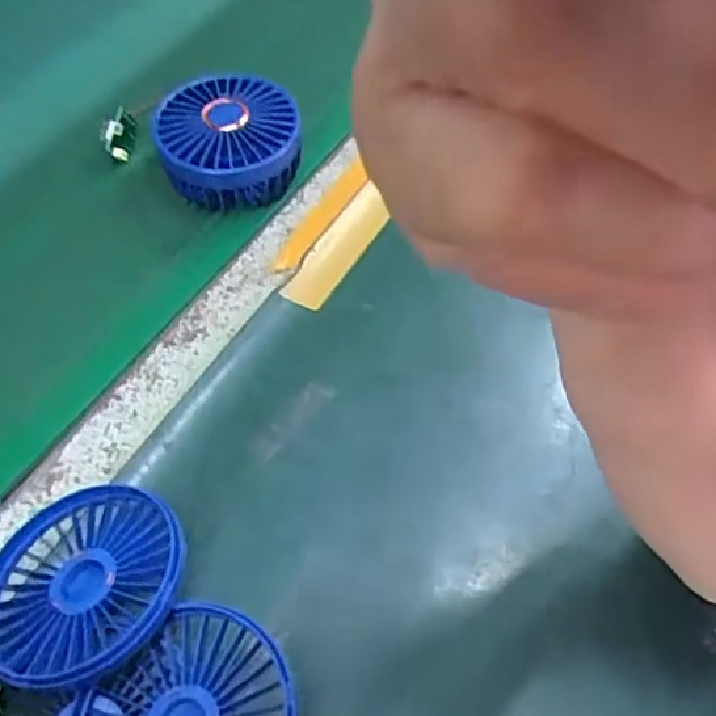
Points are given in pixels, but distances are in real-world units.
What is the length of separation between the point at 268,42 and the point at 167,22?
11.4 cm

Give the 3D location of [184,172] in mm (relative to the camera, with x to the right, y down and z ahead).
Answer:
(-101, -108, 438)

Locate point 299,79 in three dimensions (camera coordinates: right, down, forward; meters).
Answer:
(-0.071, -0.337, 0.907)

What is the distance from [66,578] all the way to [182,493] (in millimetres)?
63

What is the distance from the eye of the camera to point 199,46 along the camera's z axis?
865 millimetres

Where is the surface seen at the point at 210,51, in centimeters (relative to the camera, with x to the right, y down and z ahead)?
(-17.2, -35.7, 87.4)

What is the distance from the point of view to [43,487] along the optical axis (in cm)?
35.3

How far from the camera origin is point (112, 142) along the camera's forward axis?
470mm

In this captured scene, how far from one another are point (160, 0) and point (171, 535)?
25.96 inches

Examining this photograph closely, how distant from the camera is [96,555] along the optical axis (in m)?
0.319

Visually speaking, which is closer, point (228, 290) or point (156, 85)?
point (228, 290)

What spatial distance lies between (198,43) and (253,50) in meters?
0.063

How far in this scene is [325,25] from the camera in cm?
82.4

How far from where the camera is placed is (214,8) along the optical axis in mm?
819

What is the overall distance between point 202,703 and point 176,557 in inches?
2.22

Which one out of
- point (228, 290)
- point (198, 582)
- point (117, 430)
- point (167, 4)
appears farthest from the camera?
point (167, 4)

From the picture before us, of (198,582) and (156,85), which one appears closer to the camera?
(198,582)

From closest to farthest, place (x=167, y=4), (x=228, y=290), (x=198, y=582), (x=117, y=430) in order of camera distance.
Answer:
(x=198, y=582) → (x=117, y=430) → (x=228, y=290) → (x=167, y=4)

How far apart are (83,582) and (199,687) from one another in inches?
2.61

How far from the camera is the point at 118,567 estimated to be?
312mm

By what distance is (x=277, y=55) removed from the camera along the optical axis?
2.867 feet

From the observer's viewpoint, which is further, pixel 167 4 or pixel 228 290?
pixel 167 4

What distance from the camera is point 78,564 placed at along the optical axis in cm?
31.8
